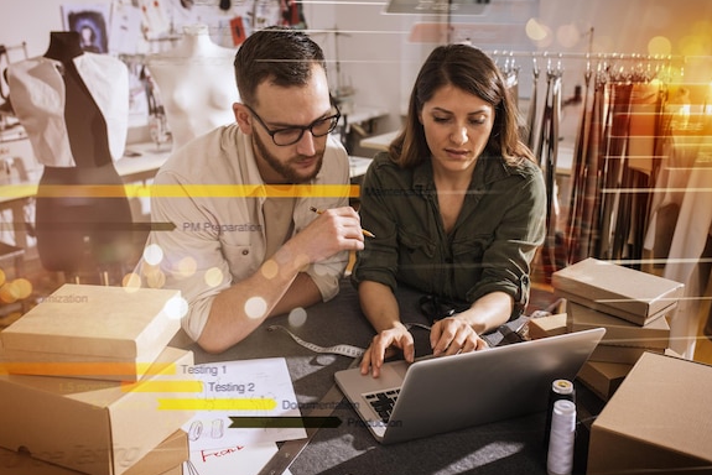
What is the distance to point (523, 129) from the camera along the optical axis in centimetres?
130

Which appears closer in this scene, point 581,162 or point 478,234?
point 478,234

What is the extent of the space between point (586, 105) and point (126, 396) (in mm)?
1428

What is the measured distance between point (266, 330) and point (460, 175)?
0.49m

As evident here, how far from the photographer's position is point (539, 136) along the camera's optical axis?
164 cm

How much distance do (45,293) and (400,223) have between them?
653mm

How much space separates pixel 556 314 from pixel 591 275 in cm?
12

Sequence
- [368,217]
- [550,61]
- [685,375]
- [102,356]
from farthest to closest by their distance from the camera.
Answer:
[550,61], [368,217], [685,375], [102,356]

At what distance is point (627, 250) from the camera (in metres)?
1.30

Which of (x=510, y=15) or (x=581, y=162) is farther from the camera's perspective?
(x=581, y=162)

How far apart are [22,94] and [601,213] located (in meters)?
1.24

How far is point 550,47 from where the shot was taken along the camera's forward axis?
43.4 inches

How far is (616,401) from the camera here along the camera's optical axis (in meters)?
0.73

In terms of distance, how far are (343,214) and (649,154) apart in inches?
33.9

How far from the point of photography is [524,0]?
0.86m

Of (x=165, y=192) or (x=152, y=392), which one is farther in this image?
(x=165, y=192)

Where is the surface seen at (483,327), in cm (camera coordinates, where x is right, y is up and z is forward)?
(22, -16, 102)

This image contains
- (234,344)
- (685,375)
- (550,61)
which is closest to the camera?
(685,375)

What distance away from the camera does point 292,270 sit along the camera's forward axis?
98 cm

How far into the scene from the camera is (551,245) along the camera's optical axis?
4.76 ft

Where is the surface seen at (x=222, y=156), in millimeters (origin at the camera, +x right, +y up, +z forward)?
(-226, 137, 987)

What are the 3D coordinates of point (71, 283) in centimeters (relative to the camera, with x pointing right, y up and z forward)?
(-39, -6, 80)

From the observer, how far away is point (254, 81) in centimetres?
83
